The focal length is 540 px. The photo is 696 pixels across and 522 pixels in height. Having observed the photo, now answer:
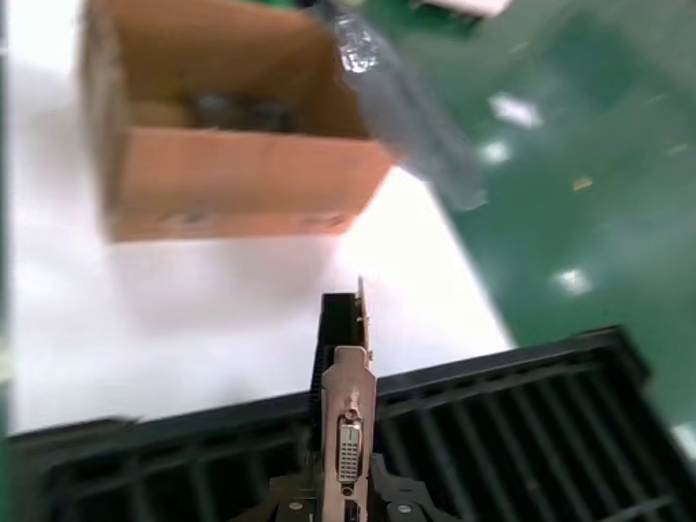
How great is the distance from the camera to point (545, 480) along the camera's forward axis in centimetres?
47.4

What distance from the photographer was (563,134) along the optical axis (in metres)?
2.992

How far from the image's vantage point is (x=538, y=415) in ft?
1.699

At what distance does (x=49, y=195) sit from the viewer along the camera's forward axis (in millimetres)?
570

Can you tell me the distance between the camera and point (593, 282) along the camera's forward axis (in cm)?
230.2

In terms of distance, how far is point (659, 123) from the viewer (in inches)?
145.29

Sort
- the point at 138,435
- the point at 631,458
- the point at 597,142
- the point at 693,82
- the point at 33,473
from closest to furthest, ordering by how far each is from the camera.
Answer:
the point at 33,473 → the point at 138,435 → the point at 631,458 → the point at 597,142 → the point at 693,82

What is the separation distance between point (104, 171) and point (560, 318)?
1883mm

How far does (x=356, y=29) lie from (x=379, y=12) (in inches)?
109.53

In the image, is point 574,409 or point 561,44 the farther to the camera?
point 561,44

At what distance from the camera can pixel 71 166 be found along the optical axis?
606mm

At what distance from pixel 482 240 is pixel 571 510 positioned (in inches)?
68.32

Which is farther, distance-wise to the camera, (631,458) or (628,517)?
(631,458)

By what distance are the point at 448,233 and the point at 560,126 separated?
254.2 cm

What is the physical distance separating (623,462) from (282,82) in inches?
24.68

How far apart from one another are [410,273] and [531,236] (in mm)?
1708

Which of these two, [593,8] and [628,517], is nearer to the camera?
[628,517]

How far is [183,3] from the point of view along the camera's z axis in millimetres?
621

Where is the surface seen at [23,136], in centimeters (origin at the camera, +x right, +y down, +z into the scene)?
(-37.9, -14.5, 60.1)

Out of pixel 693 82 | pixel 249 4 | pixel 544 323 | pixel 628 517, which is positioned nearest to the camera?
pixel 628 517

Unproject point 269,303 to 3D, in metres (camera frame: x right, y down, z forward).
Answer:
(-0.091, 0.049, 0.611)

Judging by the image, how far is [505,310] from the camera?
6.467ft

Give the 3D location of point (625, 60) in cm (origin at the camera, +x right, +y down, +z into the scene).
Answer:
(208.1, -150.3, 413.5)
